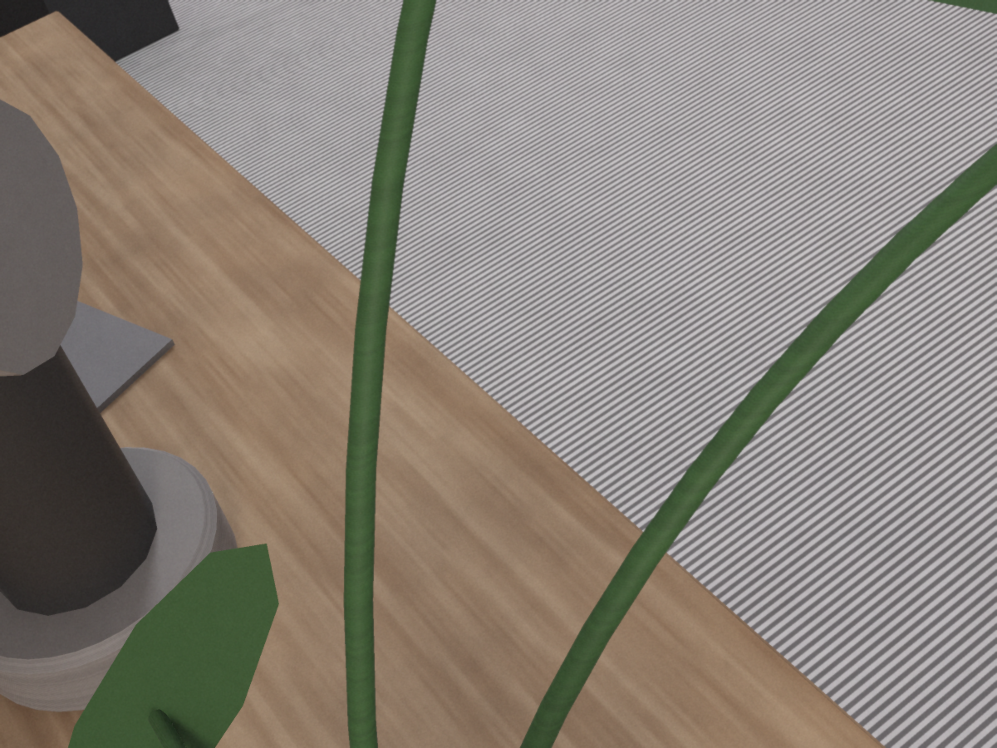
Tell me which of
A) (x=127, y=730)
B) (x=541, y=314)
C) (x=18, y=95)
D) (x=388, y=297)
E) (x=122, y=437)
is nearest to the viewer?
(x=388, y=297)

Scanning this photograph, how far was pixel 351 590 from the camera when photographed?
17.3cm

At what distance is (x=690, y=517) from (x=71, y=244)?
1.123ft

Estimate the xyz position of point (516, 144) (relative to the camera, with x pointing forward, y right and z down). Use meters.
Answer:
(2.177, 0.030, -0.381)

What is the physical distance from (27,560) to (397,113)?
0.39 metres

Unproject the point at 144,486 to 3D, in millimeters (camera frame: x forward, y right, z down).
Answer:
(556, -150, 48)

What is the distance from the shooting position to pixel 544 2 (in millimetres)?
2499

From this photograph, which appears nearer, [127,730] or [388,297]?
[388,297]

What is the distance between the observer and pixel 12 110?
42.5 cm

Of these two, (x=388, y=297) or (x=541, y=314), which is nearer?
(x=388, y=297)

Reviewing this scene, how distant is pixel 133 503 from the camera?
0.52 meters

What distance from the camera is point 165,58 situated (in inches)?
103.63

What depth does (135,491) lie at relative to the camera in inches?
20.53

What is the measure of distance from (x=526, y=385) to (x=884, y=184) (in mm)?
621

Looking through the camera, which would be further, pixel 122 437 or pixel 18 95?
pixel 18 95

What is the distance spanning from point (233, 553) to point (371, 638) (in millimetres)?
98

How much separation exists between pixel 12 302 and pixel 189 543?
0.14 metres

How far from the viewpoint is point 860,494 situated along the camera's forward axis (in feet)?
5.01

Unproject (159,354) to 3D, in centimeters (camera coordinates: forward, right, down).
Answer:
(67.1, -17.3, -1.0)

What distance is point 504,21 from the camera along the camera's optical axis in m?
2.48

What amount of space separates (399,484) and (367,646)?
15.81 inches

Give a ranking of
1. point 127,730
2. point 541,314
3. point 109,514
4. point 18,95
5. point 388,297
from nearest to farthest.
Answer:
point 388,297, point 127,730, point 109,514, point 18,95, point 541,314

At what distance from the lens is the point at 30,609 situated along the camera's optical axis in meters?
0.52
